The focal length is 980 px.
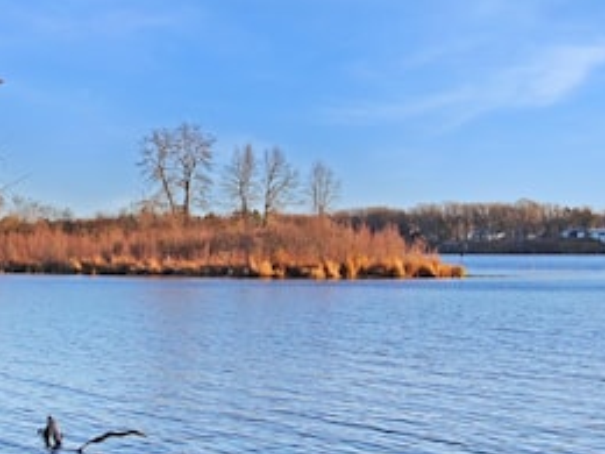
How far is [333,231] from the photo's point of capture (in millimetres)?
65978

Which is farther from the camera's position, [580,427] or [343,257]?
[343,257]

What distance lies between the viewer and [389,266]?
66095mm

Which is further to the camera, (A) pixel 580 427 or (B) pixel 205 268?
(B) pixel 205 268

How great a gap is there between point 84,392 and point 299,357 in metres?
6.84

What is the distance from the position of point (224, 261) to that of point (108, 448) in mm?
52725

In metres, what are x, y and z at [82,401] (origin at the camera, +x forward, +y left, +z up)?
(17.35, 3.96, -3.14)

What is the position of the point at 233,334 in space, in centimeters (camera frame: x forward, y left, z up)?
(2974, 210, -327)

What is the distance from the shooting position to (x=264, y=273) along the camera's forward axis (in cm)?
6422

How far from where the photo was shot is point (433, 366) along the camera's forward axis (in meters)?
22.4

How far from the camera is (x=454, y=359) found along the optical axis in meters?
23.8

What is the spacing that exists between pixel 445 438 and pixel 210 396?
5.42 meters

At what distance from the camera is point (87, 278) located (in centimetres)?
6445

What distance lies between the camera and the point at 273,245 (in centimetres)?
6590

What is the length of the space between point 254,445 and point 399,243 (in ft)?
178

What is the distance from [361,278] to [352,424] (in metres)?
50.1

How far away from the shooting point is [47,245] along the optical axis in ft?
236

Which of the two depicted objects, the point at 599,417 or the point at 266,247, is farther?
the point at 266,247

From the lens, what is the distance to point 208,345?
2638 centimetres

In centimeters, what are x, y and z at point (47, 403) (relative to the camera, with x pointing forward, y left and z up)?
(1692, 448, -311)

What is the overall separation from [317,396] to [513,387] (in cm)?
410
